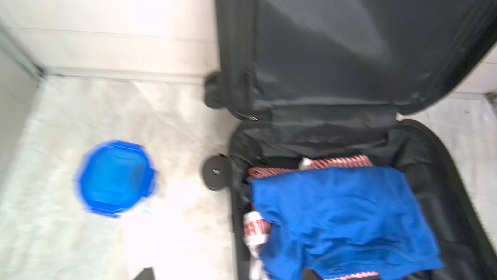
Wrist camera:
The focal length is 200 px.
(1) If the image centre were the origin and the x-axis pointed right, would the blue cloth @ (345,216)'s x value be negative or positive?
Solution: positive
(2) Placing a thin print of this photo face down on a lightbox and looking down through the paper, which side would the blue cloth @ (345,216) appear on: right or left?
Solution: left
